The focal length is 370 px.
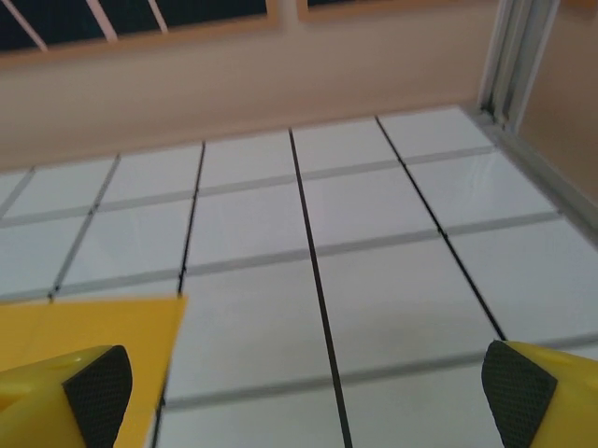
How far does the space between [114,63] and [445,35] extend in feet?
1.202

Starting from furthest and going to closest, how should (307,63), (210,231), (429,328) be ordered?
(307,63) > (210,231) > (429,328)

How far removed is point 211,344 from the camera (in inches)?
9.12

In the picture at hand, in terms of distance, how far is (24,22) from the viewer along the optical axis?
366 mm

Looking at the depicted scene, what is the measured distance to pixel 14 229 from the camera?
0.342m

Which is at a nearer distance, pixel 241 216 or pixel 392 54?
pixel 241 216

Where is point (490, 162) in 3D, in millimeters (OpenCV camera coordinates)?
(178, -61, 341)

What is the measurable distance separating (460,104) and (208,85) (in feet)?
0.988

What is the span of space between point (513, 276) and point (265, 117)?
12.60 inches

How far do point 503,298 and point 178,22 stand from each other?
1.279 feet

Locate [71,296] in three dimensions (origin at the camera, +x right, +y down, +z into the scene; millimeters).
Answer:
(-170, 51, 274)

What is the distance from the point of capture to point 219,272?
0.908 feet

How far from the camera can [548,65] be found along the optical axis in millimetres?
378

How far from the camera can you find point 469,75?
43.9 centimetres

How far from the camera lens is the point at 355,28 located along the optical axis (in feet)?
1.305

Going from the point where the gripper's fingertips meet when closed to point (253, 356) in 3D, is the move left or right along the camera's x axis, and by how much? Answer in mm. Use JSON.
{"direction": "left", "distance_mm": 29}

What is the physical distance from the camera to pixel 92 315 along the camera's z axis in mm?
259

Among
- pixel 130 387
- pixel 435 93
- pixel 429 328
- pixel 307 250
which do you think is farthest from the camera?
pixel 435 93

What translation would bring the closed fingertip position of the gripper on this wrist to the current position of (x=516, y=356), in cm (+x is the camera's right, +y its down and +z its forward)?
(4.6, -0.6, -1.3)

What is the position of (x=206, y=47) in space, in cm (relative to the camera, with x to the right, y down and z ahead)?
(-10.0, -19.5, 39.5)

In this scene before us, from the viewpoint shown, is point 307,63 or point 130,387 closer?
point 130,387

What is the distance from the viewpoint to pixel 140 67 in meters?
0.401

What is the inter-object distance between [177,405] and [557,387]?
0.193m

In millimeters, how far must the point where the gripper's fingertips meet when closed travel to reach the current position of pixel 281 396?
125

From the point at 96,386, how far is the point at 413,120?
40.5 cm

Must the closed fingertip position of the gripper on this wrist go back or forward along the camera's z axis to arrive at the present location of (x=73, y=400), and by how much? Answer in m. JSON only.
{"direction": "back", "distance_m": 0.021}

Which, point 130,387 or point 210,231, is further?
point 210,231
